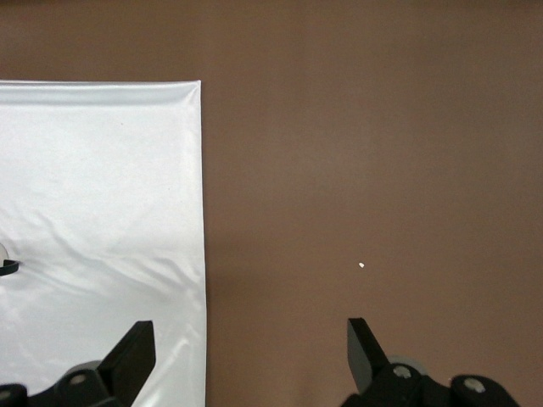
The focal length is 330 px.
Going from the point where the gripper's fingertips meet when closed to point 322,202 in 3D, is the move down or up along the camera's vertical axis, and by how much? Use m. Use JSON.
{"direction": "up", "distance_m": 0.065}

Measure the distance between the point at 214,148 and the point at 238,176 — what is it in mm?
70

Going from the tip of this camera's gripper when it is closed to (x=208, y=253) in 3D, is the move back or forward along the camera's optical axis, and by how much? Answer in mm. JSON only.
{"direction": "forward", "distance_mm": 464}

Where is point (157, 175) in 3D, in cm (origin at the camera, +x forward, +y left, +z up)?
(61.7, 21.9, 5.5)

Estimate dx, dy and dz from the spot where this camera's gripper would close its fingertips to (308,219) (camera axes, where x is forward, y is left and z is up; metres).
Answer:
(0.468, -0.078, 0.032)

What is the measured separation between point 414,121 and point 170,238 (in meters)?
0.520

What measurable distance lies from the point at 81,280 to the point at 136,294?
0.348ft

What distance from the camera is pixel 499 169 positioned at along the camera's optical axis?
25.24 inches

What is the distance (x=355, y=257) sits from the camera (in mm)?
638

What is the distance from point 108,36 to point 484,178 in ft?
2.525

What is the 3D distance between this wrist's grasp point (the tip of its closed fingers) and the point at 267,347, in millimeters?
523

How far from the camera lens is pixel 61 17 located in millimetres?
603

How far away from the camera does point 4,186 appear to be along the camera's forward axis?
0.607 meters

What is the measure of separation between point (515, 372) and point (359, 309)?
0.347 metres

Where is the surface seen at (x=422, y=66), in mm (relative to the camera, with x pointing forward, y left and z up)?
(628, -288, 267)

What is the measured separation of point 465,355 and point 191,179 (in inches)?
25.40

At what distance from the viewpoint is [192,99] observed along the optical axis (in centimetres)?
61.3

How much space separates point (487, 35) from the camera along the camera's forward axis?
63.0cm

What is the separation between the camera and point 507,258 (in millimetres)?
648

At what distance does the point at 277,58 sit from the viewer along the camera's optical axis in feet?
2.031

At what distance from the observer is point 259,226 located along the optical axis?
2.065ft

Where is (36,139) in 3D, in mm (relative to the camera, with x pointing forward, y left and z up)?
(606, 441, 122)
